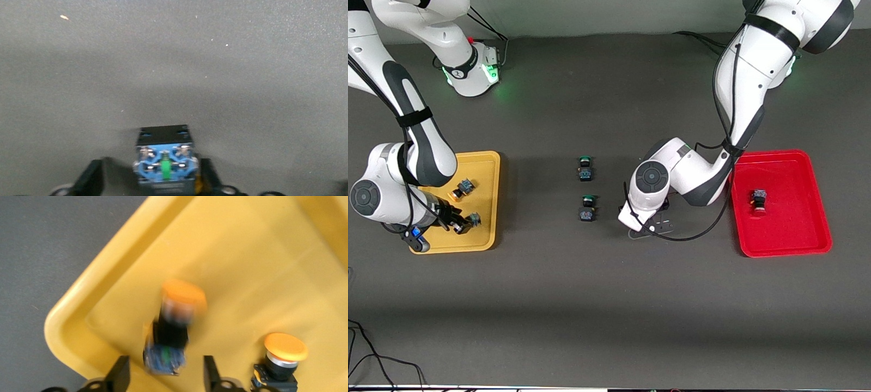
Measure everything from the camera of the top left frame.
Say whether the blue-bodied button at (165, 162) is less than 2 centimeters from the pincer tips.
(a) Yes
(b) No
(b)
